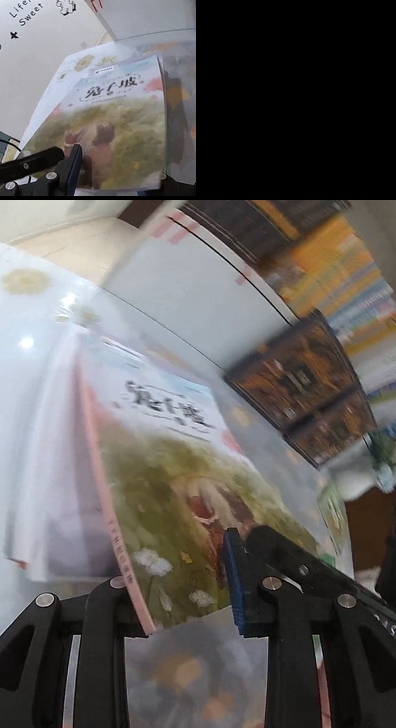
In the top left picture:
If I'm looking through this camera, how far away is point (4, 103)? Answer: 1.117 metres
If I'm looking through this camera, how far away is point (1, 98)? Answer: 1.094 metres
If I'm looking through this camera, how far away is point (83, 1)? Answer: 1.802 metres
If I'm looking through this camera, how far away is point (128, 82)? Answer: 0.192 metres
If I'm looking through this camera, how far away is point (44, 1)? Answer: 1.351 metres
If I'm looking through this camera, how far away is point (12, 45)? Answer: 1.150 metres
